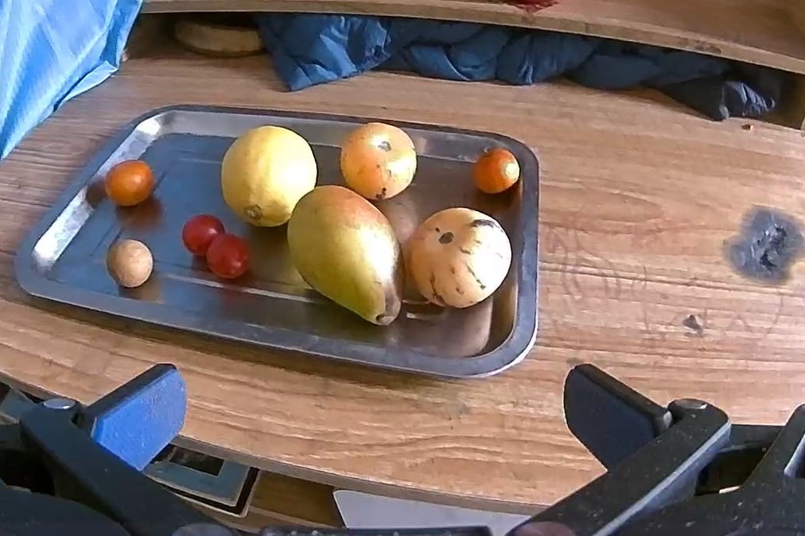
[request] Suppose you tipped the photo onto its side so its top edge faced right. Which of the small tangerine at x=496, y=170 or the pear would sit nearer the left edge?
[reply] the pear
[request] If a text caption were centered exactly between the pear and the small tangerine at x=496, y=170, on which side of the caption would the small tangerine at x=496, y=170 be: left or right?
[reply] right
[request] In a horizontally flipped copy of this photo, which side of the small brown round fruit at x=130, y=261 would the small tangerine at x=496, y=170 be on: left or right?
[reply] left
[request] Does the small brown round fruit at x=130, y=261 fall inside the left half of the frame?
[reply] yes
